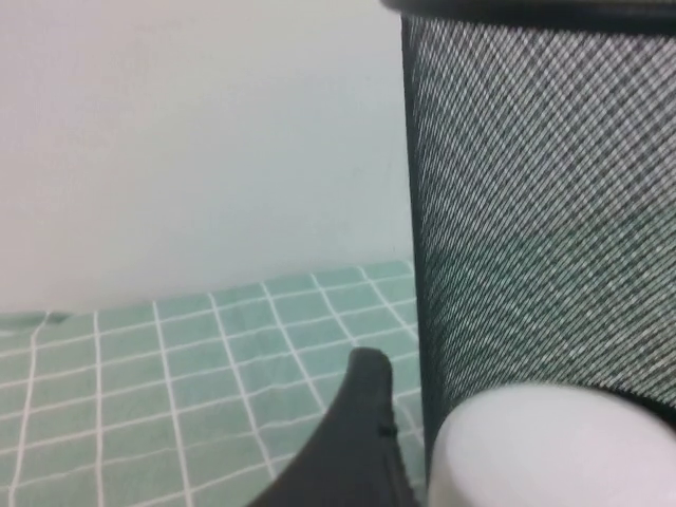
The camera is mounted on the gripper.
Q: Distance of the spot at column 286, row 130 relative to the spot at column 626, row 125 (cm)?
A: about 40.7 centimeters
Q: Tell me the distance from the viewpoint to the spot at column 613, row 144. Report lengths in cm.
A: about 18.7 centimeters
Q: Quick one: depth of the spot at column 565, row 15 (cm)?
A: about 16.7 centimeters
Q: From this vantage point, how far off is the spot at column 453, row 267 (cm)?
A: about 24.4 centimeters
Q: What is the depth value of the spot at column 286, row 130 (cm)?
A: about 56.2 centimeters
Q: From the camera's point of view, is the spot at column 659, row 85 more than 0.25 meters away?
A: no
